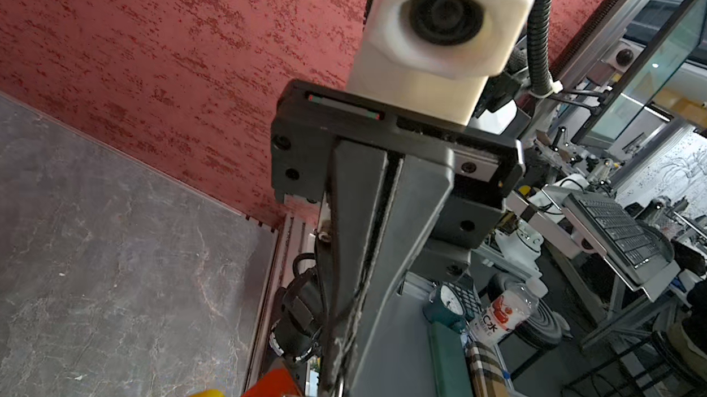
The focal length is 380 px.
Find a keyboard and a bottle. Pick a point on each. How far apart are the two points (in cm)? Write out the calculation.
Keyboard: at (615, 237), depth ≈ 54.8 cm
Bottle: at (513, 305), depth ≈ 79.8 cm
Gap across the image ≈ 15.2 cm
Depth gap = 79.8 − 54.8 = 25.0 cm
Straight-line distance = √(gap across the image² + depth gap²) = √(15.2² + 25.0²) = 29.3 cm
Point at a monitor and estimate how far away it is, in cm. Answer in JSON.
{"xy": [660, 53], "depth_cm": 51.5}
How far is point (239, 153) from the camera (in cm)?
78.9
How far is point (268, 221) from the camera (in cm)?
87.1
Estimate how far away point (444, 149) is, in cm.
14.2
